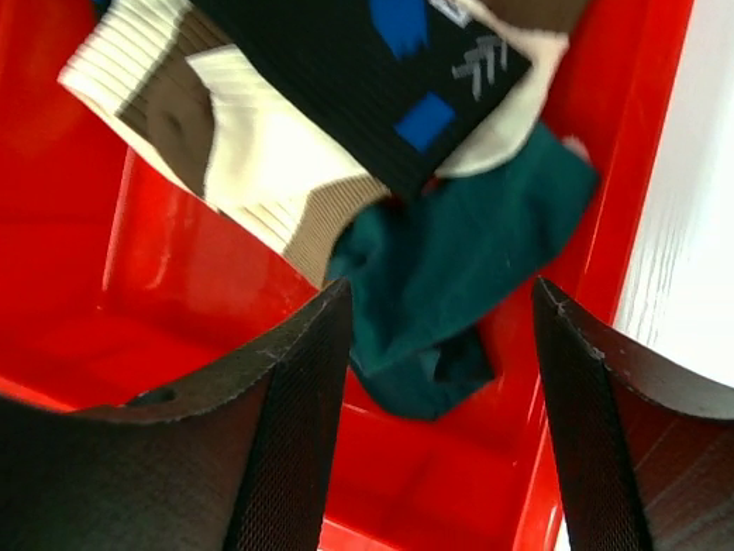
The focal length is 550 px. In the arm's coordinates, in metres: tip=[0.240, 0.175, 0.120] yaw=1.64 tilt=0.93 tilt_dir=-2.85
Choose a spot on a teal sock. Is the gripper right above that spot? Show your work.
Teal sock: pixel (443, 269)
Going straight down, the gripper lands at: (483, 276)
Error right in the image ≈ -0.020 m
Error up in the image ≈ 0.000 m
Image right, in the arm's axes = (cos(yaw), sin(yaw)) = (cos(1.64), sin(1.64)) = (-0.069, 0.998)
Image up, in the arm's axes = (-sin(yaw), cos(yaw)) = (-0.998, -0.069)
Move = error right × image right + error up × image up = -0.020 × (-0.069, 0.998) + 0.000 × (-0.998, -0.069) = (0.001, -0.020) m
Goal = tip + move = (0.240, 0.175) + (0.001, -0.020) = (0.241, 0.155) m
Length of the move = √(0.001² + (-0.020)²) = 0.02002 m
Lined up (within 0.02 m)? 0.02002 ≥ 0.02, so no
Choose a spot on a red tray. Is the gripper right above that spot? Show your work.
Red tray: pixel (182, 312)
Going straight down, the gripper lands at: (483, 276)
Error right in the image ≈ -0.183 m
Error up in the image ≈ -0.026 m
Image right, in the arm's axes = (cos(yaw), sin(yaw)) = (cos(1.64), sin(1.64)) = (-0.069, 0.998)
Image up, in the arm's axes = (-sin(yaw), cos(yaw)) = (-0.998, -0.069)
Move = error right × image right + error up × image up = -0.183 × (-0.069, 0.998) + (-0.026) × (-0.998, -0.069) = (0.039, -0.181) m
Goal = tip + move = (0.240, 0.175) + (0.039, -0.181) = (0.279, -0.006) m
Length of the move = √(0.039² + (-0.181)²) = 0.185 m
Lined up (within 0.02 m)? 0.185 ≥ 0.02, so no
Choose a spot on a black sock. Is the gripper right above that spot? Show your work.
Black sock: pixel (337, 30)
Going straight down, the gripper lands at: (483, 276)
Error right in the image ≈ -0.072 m
Error up in the image ≈ 0.107 m
Image right, in the arm's axes = (cos(yaw), sin(yaw)) = (cos(1.64), sin(1.64)) = (-0.069, 0.998)
Image up, in the arm's axes = (-sin(yaw), cos(yaw)) = (-0.998, -0.069)
Move = error right × image right + error up × image up = -0.072 × (-0.069, 0.998) + 0.107 × (-0.998, -0.069) = (-0.102, -0.079) m
Goal = tip + move = (0.240, 0.175) + (-0.102, -0.079) = (0.138, 0.096) m
Length of the move = √((-0.102)² + (-0.079)²) = 0.129 m
Lined up (within 0.02 m)? 0.129 ≥ 0.02, so no
